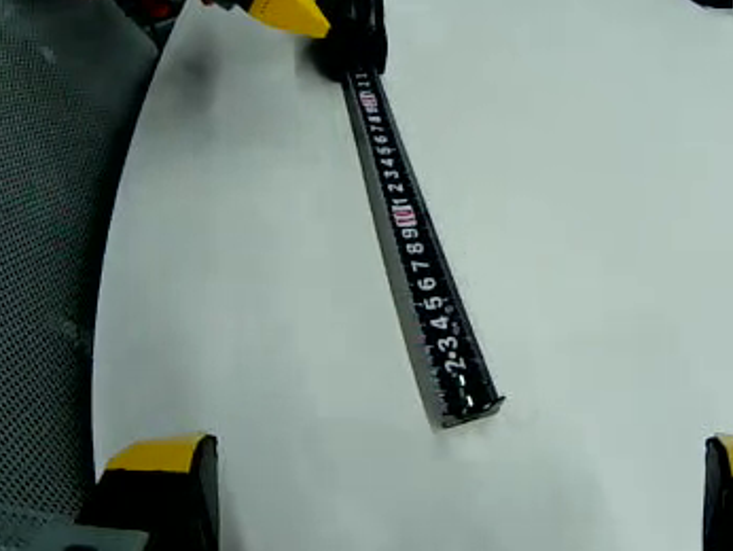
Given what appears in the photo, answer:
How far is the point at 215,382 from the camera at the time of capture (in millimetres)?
196

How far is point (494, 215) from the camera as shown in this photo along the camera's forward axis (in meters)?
0.224

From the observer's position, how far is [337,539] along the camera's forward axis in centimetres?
15.6

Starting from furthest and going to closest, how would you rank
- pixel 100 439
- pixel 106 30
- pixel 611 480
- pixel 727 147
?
pixel 106 30 > pixel 727 147 > pixel 100 439 > pixel 611 480

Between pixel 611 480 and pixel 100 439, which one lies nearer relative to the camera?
pixel 611 480

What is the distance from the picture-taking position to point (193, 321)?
21.4 centimetres

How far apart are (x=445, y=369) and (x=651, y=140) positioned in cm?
20.6

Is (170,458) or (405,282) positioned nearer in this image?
(170,458)

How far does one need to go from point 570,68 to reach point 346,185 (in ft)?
0.640

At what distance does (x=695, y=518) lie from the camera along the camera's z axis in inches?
5.21

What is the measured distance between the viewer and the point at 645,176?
0.225 m

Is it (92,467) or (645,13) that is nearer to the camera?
(92,467)

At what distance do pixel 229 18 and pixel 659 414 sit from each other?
1.551ft

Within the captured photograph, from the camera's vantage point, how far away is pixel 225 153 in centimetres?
27.3

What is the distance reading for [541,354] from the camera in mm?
183

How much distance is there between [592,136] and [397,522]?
0.791 feet

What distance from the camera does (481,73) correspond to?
28.8 cm

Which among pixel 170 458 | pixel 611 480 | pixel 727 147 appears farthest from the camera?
pixel 727 147

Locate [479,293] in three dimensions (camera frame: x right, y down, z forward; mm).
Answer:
(52, 9, 203)

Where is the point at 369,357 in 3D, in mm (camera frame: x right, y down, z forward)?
(1, 35, 194)

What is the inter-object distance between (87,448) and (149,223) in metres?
0.136

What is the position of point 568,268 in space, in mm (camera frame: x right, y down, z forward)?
(97, -2, 203)

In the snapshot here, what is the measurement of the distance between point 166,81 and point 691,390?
42.5 centimetres
